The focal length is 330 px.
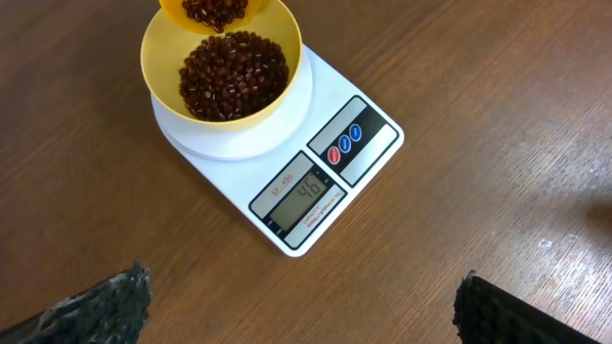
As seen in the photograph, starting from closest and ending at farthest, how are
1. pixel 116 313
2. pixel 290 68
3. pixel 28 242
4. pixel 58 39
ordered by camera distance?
pixel 116 313 < pixel 290 68 < pixel 28 242 < pixel 58 39

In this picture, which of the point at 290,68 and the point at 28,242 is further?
the point at 28,242

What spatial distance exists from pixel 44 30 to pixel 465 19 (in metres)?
0.446

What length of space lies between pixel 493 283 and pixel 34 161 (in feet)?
1.430

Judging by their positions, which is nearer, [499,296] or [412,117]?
[499,296]

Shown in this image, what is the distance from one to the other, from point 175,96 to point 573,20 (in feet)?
1.349

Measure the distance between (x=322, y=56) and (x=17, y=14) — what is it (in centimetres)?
33.0

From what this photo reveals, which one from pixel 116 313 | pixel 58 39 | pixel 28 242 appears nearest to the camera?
pixel 116 313

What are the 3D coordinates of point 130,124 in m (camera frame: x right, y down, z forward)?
(-0.171, -0.046, 0.323)

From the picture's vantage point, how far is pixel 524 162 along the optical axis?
1.022 ft

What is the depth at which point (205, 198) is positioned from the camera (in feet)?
0.998

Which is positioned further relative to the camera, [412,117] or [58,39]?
[58,39]

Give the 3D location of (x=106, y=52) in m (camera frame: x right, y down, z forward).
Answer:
(-0.206, -0.124, 0.343)

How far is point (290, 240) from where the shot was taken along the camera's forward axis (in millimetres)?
278

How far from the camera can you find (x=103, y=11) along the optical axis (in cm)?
35.5

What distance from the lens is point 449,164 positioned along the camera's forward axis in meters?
0.312

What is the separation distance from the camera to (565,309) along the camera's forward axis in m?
0.280

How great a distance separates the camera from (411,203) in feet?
0.993

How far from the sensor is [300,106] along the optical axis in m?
0.290

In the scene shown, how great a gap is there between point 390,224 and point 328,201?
62 millimetres

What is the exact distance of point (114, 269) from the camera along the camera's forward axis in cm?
28.9

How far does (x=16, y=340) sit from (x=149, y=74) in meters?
0.221

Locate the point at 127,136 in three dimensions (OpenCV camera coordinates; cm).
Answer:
(-17.2, -3.4, 32.0)
